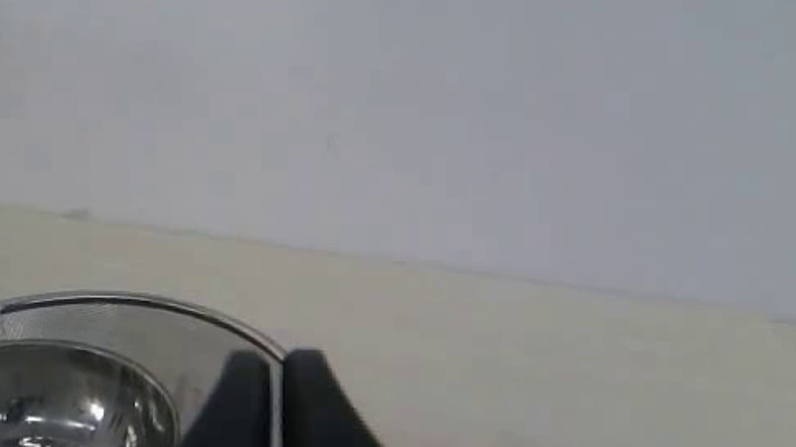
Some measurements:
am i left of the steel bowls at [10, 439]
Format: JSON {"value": false}
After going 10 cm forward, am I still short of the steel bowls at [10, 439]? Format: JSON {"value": true}
